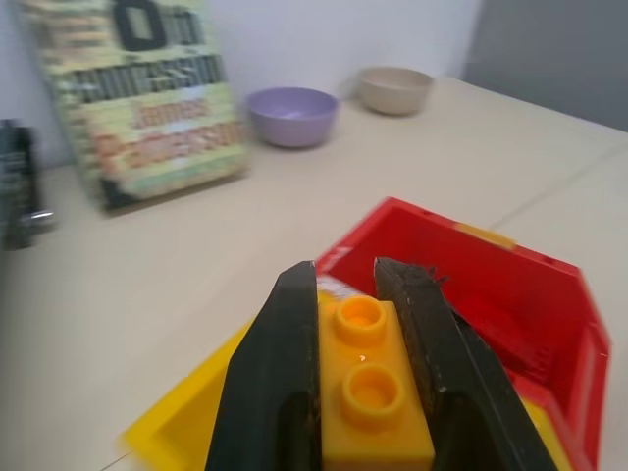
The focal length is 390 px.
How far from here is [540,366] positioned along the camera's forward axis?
0.834 ft

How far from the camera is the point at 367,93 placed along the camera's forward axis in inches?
26.37

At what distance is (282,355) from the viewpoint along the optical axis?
0.204 feet

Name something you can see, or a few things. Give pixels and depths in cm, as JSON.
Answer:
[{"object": "yellow-orange block", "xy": [368, 392], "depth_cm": 6.3}]

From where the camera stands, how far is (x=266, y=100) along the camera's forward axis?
1.915 feet

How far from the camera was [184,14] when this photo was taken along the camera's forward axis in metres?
0.411

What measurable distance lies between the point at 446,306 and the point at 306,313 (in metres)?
0.026

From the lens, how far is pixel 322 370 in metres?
0.066

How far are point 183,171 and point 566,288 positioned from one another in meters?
0.378

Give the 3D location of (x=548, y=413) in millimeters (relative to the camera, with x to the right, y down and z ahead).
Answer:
(103, 78, 168)

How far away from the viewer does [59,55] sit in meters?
0.360

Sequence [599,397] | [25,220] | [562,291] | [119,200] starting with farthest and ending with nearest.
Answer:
[119,200] → [25,220] → [562,291] → [599,397]

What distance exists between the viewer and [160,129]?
415 millimetres

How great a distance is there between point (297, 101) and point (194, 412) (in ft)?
1.697

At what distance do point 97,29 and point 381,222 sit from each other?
1.091 feet

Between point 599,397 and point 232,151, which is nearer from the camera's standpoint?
point 599,397

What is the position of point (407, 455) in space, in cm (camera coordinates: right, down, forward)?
(1.4, 3.2, 5.6)

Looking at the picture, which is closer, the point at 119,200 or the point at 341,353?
the point at 341,353
